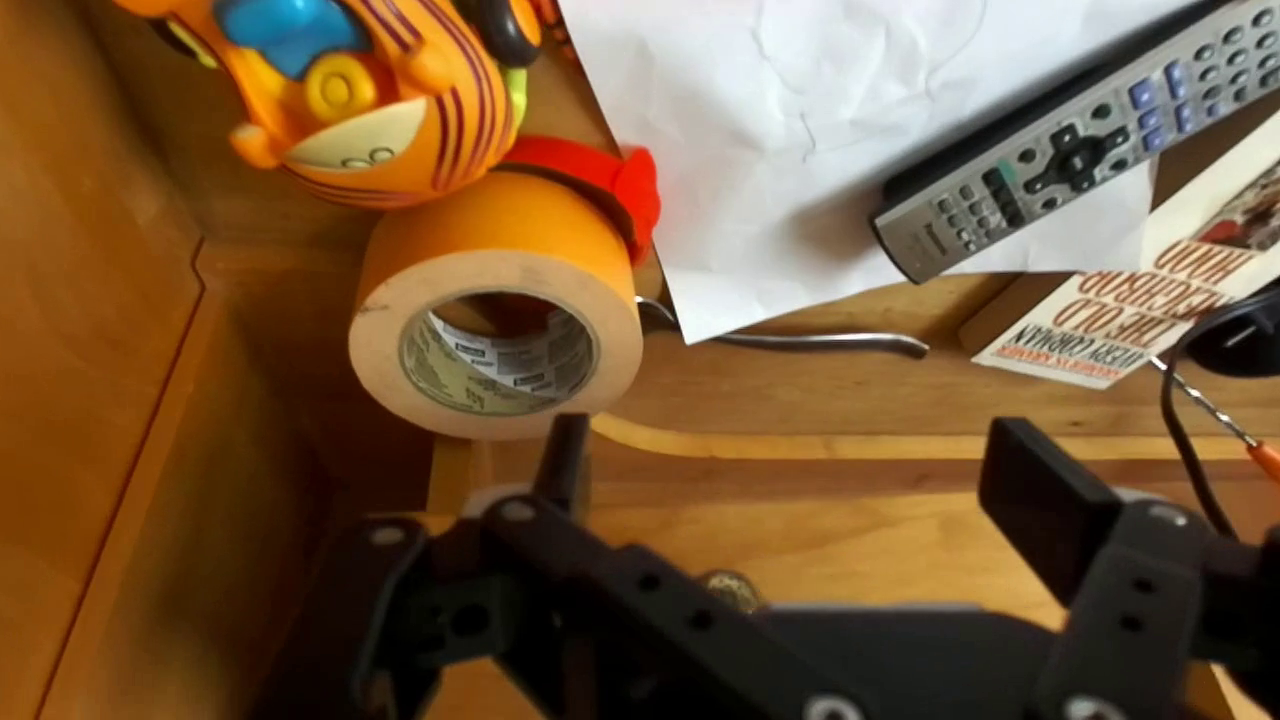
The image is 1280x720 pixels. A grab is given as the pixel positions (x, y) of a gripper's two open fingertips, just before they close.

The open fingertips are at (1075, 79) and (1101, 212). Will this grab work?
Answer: No

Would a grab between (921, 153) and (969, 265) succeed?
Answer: Yes

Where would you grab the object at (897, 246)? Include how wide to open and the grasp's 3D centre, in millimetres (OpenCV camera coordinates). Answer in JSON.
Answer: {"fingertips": [[973, 134], [1017, 241]], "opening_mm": 71, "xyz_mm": [143, -69, 297]}

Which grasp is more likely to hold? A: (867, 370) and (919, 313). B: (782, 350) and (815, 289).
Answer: B

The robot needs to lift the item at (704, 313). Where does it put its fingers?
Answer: [[793, 365], [813, 271]]

